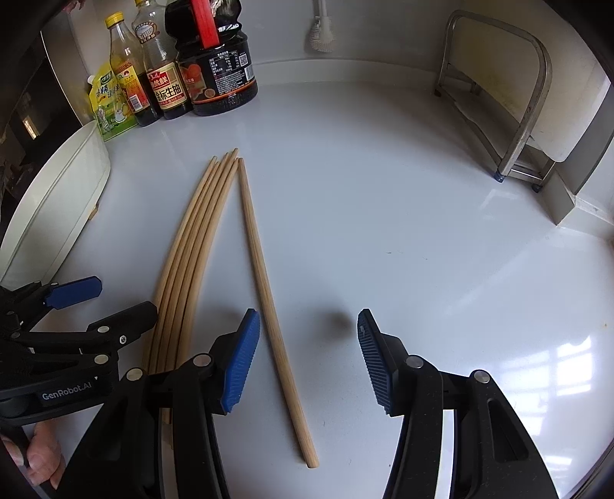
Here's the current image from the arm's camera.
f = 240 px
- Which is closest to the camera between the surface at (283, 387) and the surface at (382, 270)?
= surface at (283, 387)
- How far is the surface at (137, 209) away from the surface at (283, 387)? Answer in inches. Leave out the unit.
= 8.3
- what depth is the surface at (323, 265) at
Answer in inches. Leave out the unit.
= 5.7
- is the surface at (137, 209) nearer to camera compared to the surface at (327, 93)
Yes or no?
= Yes.
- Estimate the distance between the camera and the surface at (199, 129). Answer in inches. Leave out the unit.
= 9.6
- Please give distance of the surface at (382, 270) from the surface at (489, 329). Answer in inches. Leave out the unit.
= 3.4
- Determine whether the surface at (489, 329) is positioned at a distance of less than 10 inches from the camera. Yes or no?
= Yes.
